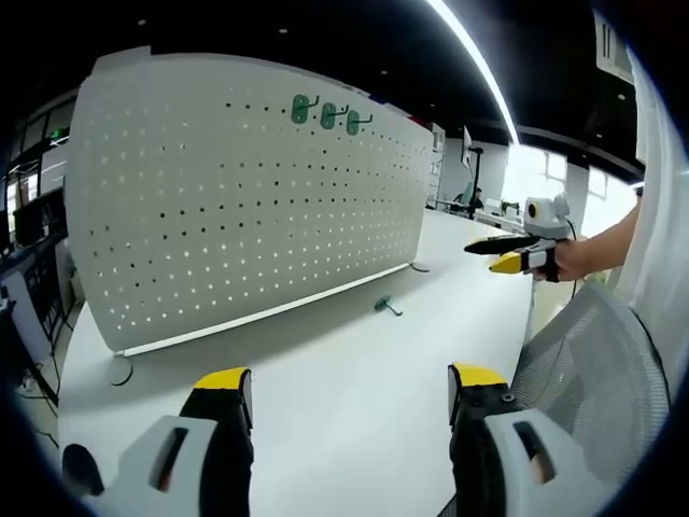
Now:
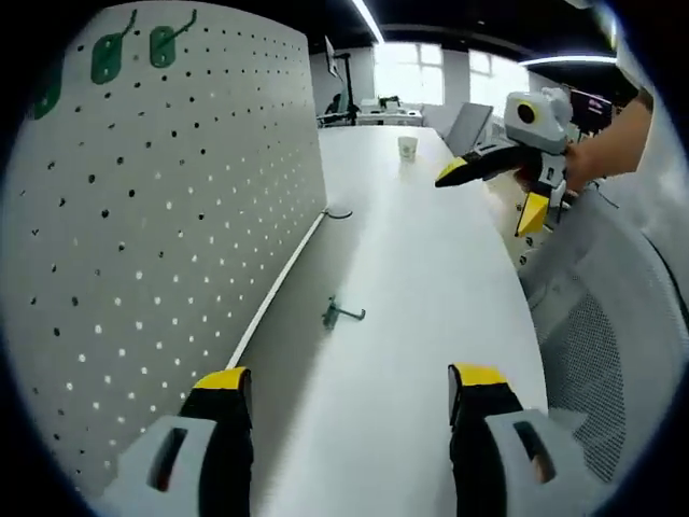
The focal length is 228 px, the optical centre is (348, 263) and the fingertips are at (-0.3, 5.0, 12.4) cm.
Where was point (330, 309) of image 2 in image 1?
[383, 303]
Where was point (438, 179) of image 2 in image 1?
[466, 245]
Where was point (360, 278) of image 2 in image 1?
[412, 300]
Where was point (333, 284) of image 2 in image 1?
[393, 295]
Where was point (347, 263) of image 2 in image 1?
[407, 291]
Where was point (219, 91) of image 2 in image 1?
[354, 155]
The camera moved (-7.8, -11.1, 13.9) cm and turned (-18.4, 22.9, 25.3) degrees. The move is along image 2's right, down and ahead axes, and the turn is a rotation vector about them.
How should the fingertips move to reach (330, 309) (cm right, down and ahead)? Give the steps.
Match in image 1: (383, 303)
Lens distortion: small
Corrected for the turn = (383, 303) rotated by (18.4, -22.9, -25.3) degrees = (290, 232)
Parallax in y = 232 - 309 = -77 px
Pixels from centre = 232 - 263 = -31 px
Depth = (focal length * move down - pixels from centre * move ahead) / parallax = (228 * (-11.1) - (-31) * 13.9) / (-77) = (-2530.8 - (-430.9)) / (-77) = -2099.9 / (-77) = 27.3 cm
Right of the camera = (x - centre x) * depth / focal length = (330 - 348) * 27.3 / 228 = -2.2 cm
Down from the camera = (y - centre y) * depth / focal length = (309 - 263) * 27.3 / 228 = 5.5 cm
From the fingertips = (right, down, depth) - fingertips = (-2.2, 5.5, 27.3) - (-0.3, 5.0, 12.4) = (-1.9, 0.5, 14.9) cm
Is that point where the fingertips would close? no
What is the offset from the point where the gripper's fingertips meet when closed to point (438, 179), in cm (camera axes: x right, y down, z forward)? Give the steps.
Match in image 1: (466, 245)
Lens distortion: too large to triangulate
Depth: about 22.7 cm
Right of the camera: about 10.1 cm
Down from the camera: about -9.3 cm
From the fingertips = (right, down, depth) - fingertips = (10.1, -9.3, 22.7) - (-0.3, 5.0, 12.4) = (10.4, -14.3, 10.3) cm
Is that point where the fingertips would close? no
